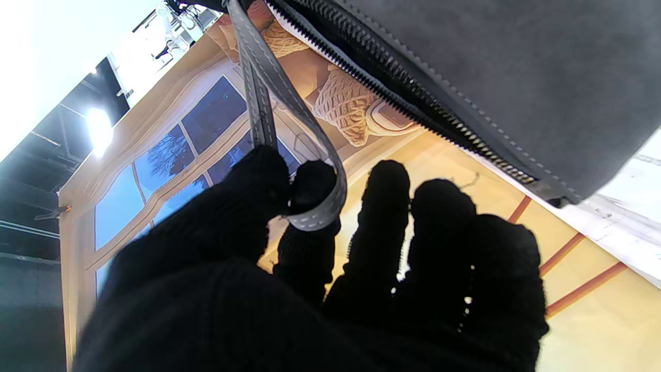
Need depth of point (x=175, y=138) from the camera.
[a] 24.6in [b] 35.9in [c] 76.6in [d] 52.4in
b

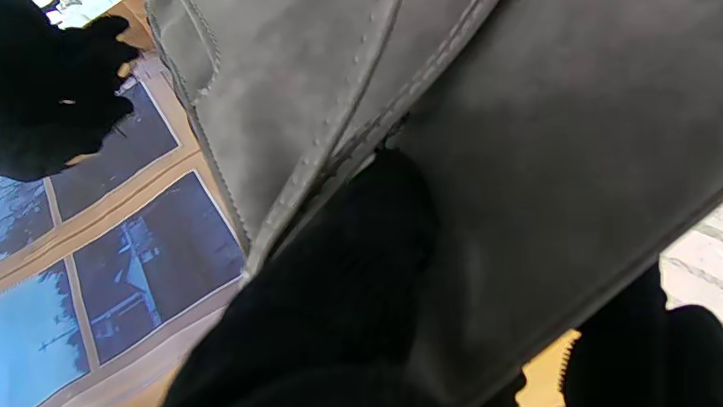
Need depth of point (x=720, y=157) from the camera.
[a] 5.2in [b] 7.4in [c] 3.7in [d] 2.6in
c

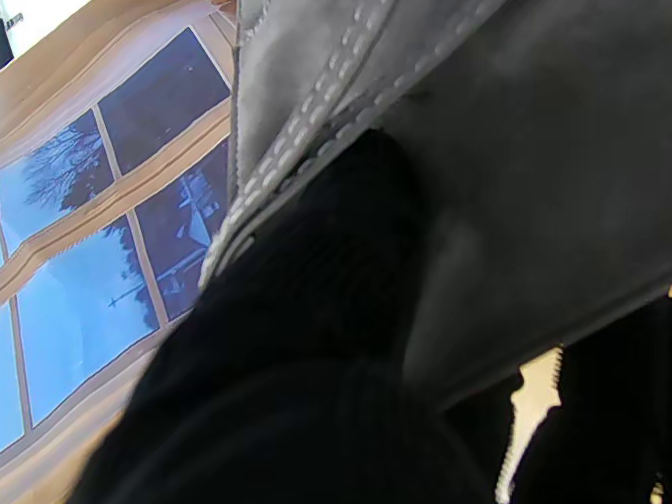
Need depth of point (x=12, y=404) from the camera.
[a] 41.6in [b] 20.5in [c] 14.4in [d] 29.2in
d

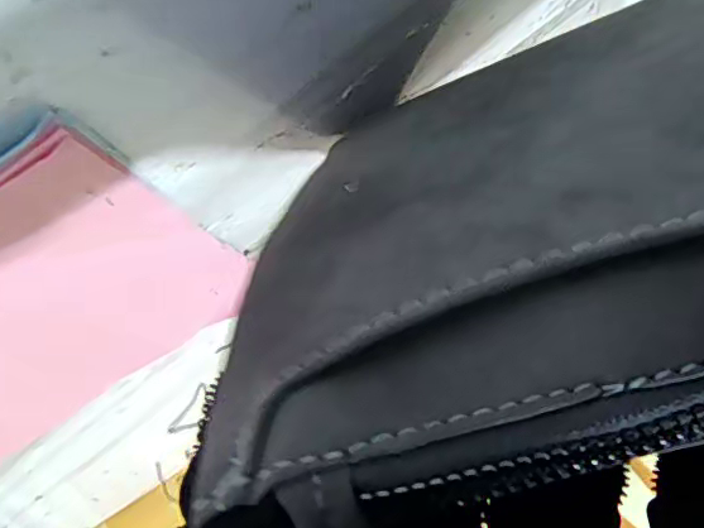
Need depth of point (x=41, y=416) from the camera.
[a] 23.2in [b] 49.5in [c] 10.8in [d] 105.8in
c

